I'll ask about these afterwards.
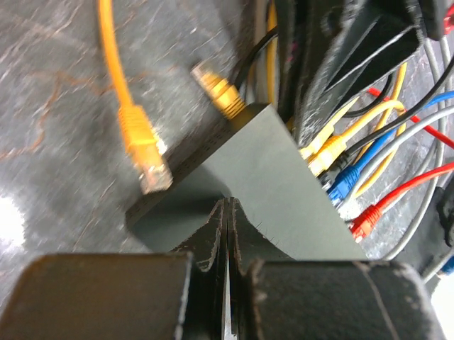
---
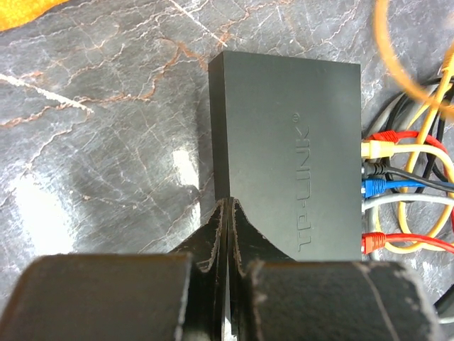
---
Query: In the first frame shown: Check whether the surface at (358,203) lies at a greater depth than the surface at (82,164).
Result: yes
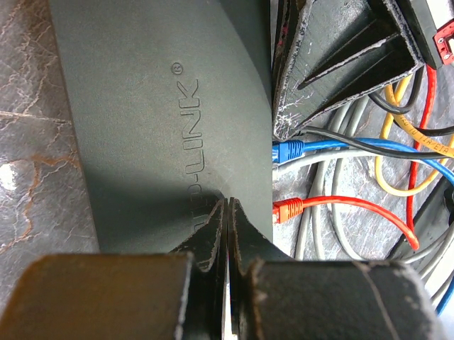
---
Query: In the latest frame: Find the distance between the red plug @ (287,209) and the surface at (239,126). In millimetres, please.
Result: 74
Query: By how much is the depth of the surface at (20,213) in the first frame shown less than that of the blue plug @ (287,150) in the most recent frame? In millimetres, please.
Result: 47
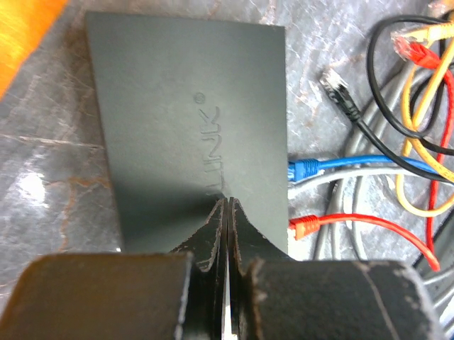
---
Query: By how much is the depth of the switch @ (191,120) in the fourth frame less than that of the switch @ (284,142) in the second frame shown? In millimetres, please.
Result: 28
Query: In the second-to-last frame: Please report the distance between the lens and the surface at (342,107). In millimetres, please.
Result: 215
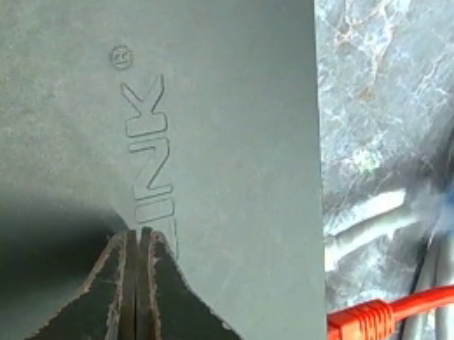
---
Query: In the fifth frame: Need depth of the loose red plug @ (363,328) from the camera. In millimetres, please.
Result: 213
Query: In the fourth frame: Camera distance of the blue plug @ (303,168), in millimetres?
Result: 186
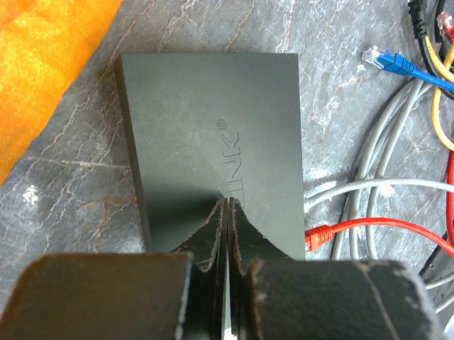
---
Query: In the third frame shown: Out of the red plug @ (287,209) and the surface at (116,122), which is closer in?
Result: surface at (116,122)
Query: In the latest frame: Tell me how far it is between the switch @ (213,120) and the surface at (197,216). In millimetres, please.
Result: 51
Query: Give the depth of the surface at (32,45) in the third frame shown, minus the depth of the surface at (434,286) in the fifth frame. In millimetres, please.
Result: -133
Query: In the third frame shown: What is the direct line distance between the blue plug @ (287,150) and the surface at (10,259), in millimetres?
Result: 158
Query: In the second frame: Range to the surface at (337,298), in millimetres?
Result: 31
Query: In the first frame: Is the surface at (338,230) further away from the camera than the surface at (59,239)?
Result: yes
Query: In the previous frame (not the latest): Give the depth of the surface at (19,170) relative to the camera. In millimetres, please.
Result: 135
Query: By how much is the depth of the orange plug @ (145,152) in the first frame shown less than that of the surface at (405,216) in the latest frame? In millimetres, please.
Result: 172
